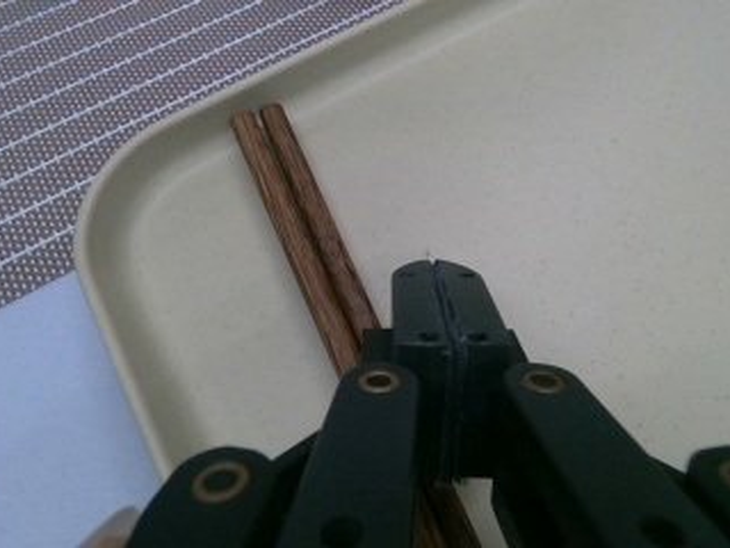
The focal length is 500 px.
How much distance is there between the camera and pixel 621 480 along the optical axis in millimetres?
51

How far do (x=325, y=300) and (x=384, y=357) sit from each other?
36 millimetres

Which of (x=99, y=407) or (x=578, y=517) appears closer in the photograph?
(x=578, y=517)

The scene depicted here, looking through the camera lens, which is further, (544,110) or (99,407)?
(544,110)

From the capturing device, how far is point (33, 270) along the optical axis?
131mm

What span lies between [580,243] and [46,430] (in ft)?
0.437

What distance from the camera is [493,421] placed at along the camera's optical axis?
0.075 meters

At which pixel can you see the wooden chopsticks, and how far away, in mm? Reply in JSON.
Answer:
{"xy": [304, 234], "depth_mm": 122}

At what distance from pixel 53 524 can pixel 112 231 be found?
0.066 m

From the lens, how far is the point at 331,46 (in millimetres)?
140

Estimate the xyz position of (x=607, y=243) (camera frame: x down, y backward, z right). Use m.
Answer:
(-0.008, -0.121, 0.060)

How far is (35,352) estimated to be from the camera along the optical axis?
0.122m

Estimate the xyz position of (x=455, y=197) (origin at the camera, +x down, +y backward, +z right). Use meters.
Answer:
(-0.020, -0.129, 0.024)

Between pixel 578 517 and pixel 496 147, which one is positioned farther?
pixel 496 147

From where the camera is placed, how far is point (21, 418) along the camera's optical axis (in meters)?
0.116

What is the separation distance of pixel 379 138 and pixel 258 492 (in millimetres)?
105

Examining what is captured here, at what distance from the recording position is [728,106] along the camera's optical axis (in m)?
0.135

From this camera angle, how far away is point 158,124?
130 mm
